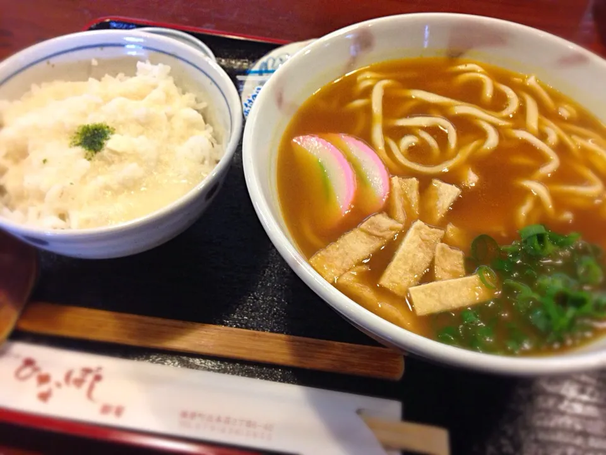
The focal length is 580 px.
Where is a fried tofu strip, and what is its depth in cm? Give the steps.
Location: (355, 246)
Endpoints: (317, 271), (394, 220)
Span in the image = √((394 - 317)² + (271 - 220)²) = 92 px
True span ≈ 4.6 cm
Distance from the camera = focal length × true span / span in the image = 580 × 4.6 / 92 = 29.0 cm
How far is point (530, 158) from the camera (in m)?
0.327
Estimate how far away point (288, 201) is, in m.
0.301
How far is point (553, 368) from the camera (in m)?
0.226
